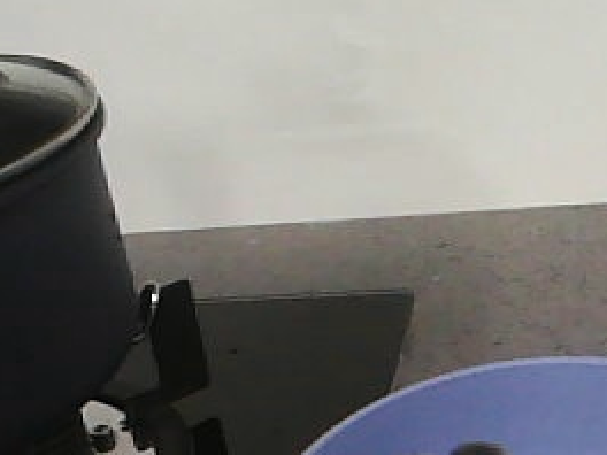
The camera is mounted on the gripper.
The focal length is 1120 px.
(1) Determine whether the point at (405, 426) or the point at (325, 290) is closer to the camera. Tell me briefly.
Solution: The closer one is the point at (405, 426).
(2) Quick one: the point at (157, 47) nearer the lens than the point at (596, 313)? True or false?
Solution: false
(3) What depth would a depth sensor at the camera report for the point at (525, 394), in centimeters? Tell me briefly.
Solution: I'd estimate 34.5 centimetres.
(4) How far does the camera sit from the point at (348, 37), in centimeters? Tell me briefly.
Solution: Its depth is about 61.5 centimetres.
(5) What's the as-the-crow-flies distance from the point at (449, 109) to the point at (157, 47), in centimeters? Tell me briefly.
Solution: The distance is about 16.4 centimetres.
